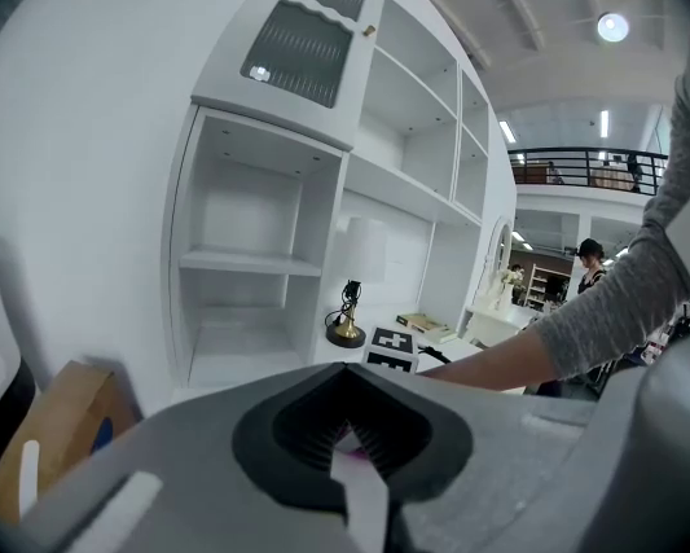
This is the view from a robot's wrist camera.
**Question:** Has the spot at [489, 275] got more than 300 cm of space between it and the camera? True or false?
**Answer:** False.

